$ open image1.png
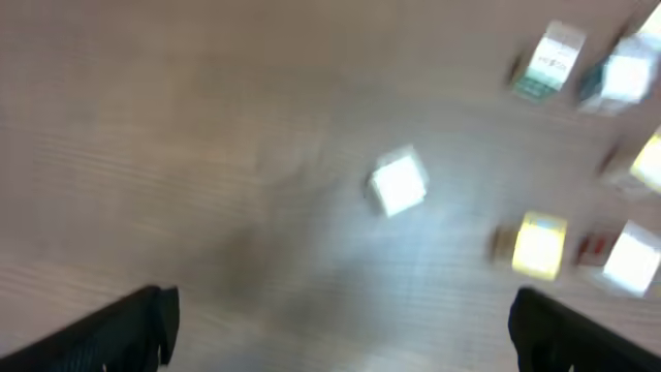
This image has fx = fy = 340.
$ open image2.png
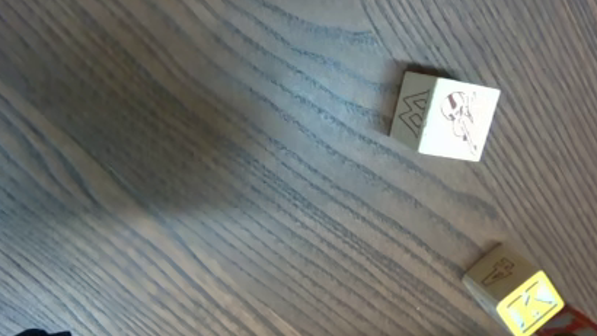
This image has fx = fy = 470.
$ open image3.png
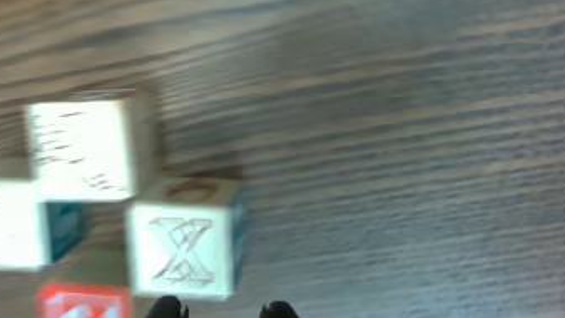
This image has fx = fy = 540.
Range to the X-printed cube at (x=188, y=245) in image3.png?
Approx. 16.4 cm.
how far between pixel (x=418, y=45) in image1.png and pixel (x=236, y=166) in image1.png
Approx. 19.1 cm.
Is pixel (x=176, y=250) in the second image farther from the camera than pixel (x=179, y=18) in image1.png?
Nope.
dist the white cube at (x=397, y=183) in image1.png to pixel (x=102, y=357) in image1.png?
Approx. 20.3 cm.
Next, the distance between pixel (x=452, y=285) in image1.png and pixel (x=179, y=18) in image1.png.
Approx. 32.9 cm.
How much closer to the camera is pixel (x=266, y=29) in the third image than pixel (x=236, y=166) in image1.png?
10.1 cm.
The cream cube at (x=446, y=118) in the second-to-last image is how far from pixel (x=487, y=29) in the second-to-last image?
Approx. 5.6 cm.
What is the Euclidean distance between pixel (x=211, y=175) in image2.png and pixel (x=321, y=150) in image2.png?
Approx. 5.0 cm.
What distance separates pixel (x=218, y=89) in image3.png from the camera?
Approx. 18.2 cm.
